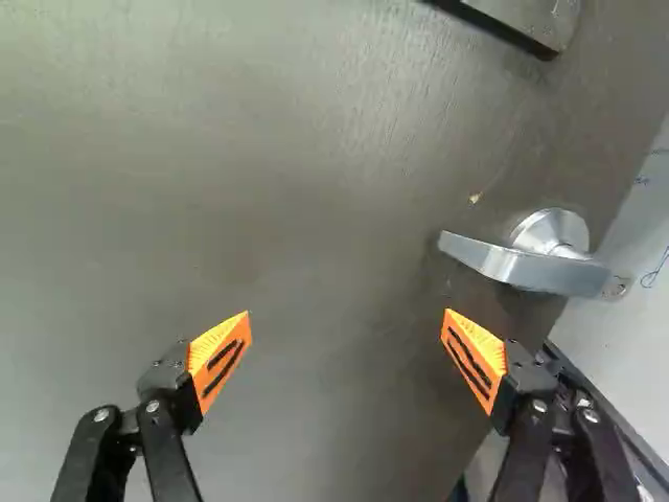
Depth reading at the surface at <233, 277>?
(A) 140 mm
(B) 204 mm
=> B
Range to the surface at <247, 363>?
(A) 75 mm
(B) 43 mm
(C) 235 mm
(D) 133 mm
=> C
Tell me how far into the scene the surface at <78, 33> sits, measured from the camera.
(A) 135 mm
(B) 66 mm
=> A
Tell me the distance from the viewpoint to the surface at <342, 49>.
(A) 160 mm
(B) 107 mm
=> A
